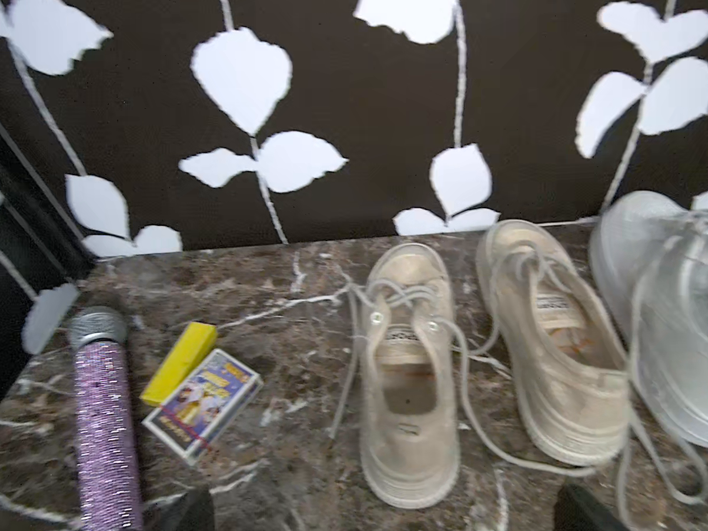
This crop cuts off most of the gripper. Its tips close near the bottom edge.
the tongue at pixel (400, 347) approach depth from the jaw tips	0.197 m
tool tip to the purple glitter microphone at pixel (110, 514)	0.296 m
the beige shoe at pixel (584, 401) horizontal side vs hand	right
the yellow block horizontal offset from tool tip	left 0.192 m
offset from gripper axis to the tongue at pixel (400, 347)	right 0.019 m, down 0.100 m
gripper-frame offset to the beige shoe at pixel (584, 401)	right 0.150 m, down 0.115 m, forward 0.155 m
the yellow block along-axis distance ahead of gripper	0.278 m
